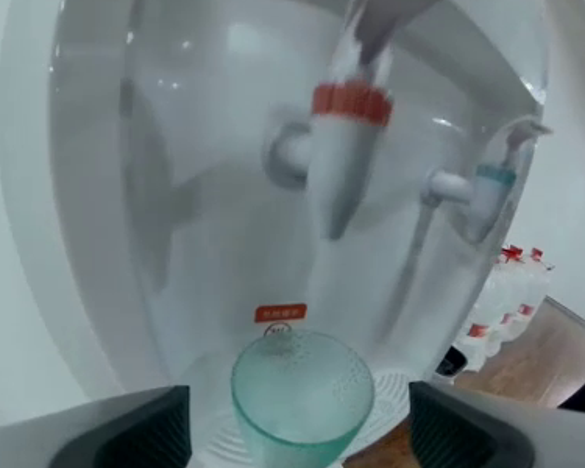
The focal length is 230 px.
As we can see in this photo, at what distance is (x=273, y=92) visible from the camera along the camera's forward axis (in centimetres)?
9.2

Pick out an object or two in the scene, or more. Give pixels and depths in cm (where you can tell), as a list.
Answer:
- red tap (342, 158): 6.9 cm
- pale green translucent cup (300, 401)
- blue tap (490, 181): 10.4 cm

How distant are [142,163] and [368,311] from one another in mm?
159

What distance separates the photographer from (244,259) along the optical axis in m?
0.113

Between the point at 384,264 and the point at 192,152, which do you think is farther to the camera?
the point at 384,264

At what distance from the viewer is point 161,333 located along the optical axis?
0.344 ft

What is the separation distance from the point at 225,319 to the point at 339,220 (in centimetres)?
8.2

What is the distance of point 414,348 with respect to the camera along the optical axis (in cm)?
19.2

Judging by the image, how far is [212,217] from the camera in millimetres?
101

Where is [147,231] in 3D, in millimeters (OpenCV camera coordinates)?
(-61, -3, 92)

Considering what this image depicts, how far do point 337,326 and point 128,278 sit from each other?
0.421ft

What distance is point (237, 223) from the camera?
10.6 centimetres

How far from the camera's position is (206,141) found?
0.298 ft

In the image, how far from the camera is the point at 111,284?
88mm

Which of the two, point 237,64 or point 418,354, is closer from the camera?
point 237,64

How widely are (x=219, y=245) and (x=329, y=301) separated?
0.253 ft

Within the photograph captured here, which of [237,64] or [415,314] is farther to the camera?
[415,314]

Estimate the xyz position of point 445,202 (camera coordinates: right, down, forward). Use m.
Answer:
(0.107, -0.026, 0.150)
